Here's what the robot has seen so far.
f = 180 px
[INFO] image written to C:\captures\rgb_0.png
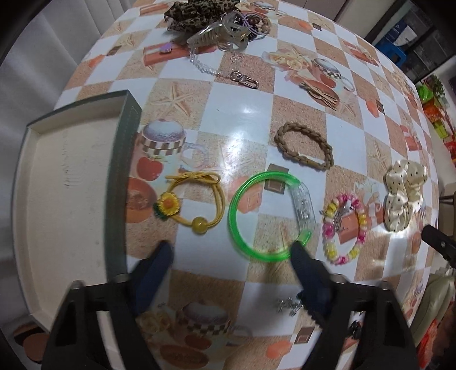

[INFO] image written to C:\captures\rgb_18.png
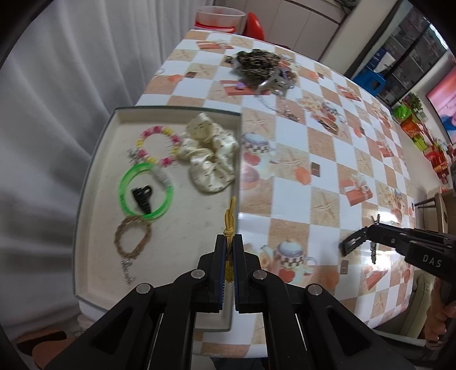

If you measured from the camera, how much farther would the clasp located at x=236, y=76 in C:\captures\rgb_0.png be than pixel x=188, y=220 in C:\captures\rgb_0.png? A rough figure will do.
3 cm
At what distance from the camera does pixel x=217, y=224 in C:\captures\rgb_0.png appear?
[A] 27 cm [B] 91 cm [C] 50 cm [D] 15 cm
D
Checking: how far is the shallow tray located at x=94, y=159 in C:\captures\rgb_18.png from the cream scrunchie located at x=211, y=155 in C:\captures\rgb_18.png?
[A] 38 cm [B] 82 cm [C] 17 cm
C
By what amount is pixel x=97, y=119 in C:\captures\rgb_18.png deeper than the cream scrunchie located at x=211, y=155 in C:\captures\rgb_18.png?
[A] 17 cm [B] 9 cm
A
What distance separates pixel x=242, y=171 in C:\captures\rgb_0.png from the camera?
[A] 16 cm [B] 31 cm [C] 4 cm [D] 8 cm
A
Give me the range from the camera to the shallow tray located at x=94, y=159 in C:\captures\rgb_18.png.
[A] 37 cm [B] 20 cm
B
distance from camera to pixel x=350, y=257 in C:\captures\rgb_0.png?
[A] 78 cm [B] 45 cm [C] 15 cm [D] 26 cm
C
